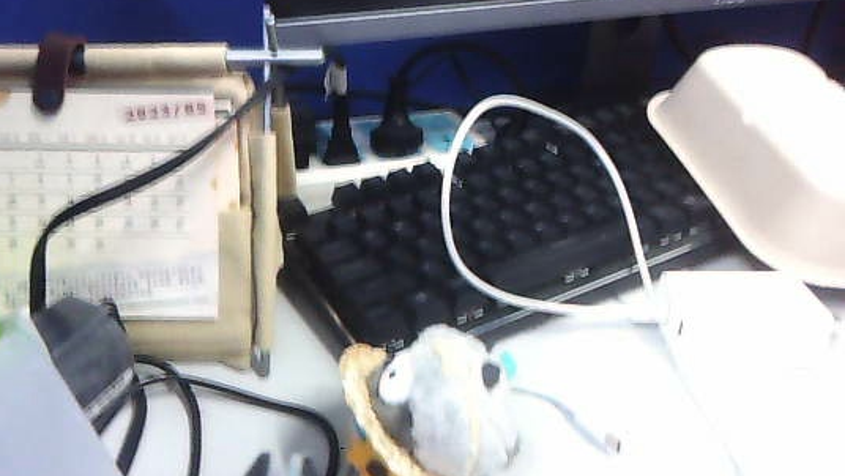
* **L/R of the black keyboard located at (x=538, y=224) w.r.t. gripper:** Right.
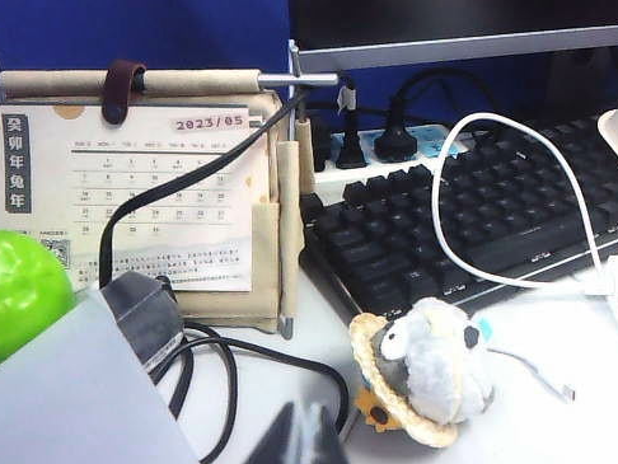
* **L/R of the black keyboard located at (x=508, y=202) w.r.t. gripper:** Right.
